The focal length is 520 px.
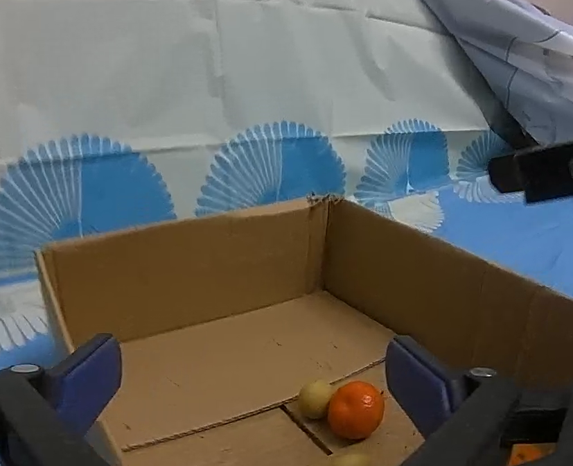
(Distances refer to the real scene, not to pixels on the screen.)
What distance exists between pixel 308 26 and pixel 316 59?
5.6cm

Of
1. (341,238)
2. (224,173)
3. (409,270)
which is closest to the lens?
(409,270)

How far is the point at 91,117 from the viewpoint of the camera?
0.612 metres

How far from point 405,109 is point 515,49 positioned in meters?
0.293

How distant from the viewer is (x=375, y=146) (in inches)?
35.04

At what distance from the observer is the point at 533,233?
0.755 meters

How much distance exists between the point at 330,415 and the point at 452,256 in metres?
0.155

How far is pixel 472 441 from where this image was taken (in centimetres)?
7.4

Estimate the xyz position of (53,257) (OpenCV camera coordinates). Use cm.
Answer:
(-18.5, 2.0, 38.0)

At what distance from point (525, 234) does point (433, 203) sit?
0.605ft

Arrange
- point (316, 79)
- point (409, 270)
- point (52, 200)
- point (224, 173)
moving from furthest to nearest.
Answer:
point (316, 79)
point (224, 173)
point (52, 200)
point (409, 270)

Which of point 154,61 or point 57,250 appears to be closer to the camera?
point 57,250

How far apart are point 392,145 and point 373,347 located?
0.553 meters

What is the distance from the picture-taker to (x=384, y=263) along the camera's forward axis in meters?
0.459

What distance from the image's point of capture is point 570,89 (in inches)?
35.07

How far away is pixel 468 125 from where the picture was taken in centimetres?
103.0

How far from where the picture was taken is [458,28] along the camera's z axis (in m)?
0.979

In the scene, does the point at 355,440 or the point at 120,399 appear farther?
the point at 120,399

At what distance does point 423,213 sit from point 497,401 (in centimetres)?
77.5

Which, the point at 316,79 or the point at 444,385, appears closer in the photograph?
the point at 444,385

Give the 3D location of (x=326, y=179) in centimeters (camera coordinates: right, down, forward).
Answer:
(6.5, -8.5, 83.3)

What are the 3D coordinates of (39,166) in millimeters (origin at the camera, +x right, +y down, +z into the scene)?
(-300, -81, 574)

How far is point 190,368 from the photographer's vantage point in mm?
413
